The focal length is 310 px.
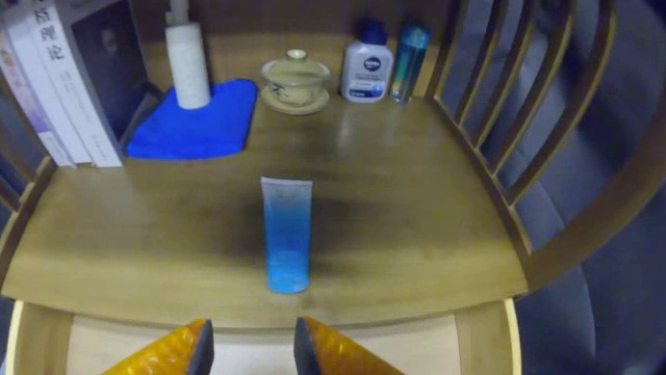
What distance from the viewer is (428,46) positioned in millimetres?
382

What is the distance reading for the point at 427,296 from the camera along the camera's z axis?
0.230 m

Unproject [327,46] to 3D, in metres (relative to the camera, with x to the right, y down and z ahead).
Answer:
(0.003, -0.210, 0.367)

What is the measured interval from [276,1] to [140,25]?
0.174 m

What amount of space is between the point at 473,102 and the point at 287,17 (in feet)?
0.842

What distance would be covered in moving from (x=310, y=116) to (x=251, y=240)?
21.0 centimetres

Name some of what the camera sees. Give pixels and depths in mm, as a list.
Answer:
- countertop stand leaning books (72, 66): 174 mm
- blue cloth (203, 123): 323 mm
- wooden countertop (140, 234): 229 mm
- white lotion bottle (367, 70): 370 mm
- lidded tea bowl (295, 84): 331 mm
- teal bottle (409, 62): 385 mm

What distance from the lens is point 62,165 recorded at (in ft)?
0.866

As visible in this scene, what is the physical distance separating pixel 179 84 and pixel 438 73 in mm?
354

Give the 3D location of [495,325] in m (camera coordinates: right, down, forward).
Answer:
(0.180, 0.155, 0.258)

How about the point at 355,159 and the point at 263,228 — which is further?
the point at 355,159

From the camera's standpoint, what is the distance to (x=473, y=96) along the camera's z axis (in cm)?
34.1

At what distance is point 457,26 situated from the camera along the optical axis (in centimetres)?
33.0

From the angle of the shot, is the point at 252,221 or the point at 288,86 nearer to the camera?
the point at 252,221

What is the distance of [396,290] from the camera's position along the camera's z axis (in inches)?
9.09

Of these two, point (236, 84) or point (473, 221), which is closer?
point (473, 221)

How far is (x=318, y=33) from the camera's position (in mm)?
350

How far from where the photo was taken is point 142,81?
0.328 metres
